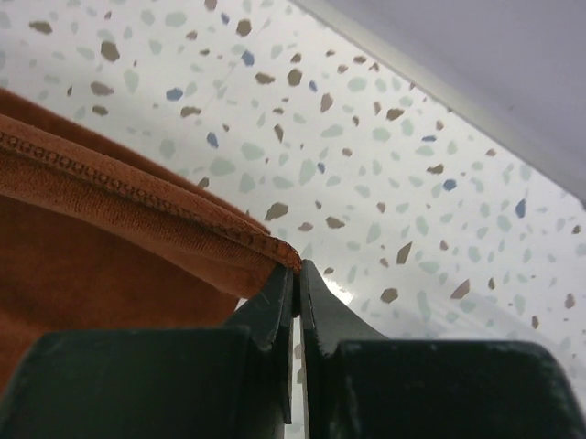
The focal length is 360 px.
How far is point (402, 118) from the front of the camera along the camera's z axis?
0.381 m

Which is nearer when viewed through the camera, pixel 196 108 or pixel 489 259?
pixel 196 108

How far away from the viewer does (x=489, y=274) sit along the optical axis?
1.255ft

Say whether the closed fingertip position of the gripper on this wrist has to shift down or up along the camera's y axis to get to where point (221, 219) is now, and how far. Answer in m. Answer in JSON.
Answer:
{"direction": "up", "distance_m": 0.020}

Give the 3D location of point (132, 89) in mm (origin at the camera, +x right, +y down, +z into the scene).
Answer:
(-158, -128, 337)

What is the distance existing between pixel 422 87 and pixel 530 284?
0.246 metres

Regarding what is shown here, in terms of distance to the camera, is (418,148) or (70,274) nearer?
(70,274)

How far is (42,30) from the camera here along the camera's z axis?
1.076ft

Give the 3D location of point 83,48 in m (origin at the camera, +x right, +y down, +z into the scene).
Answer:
(-0.202, -0.166, 0.333)

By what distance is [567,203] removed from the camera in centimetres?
40.7

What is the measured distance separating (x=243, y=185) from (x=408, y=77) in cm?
21.6

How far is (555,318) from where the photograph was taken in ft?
1.284

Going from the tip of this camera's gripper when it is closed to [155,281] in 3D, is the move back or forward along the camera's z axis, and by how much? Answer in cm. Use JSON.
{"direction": "forward", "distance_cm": 17.1}

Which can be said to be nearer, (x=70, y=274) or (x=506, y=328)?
(x=70, y=274)

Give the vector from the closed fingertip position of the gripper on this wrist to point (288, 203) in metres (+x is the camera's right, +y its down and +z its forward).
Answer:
(-0.010, -0.039, 0.203)

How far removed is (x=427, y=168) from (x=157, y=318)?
0.305 metres

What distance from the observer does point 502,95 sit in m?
0.385

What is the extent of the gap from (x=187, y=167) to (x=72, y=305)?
0.157 meters

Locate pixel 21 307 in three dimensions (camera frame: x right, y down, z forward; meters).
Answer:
(-0.238, 0.071, 0.303)

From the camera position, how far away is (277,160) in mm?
355

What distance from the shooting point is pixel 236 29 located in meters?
0.359

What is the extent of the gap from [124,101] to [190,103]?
6.0cm

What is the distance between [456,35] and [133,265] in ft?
1.233

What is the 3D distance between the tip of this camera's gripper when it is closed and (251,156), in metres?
0.223

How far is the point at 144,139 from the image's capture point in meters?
0.335

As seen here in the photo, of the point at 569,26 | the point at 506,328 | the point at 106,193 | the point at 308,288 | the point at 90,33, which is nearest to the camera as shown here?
the point at 308,288

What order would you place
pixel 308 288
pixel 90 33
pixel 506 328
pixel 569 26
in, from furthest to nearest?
pixel 506 328 > pixel 90 33 > pixel 569 26 > pixel 308 288
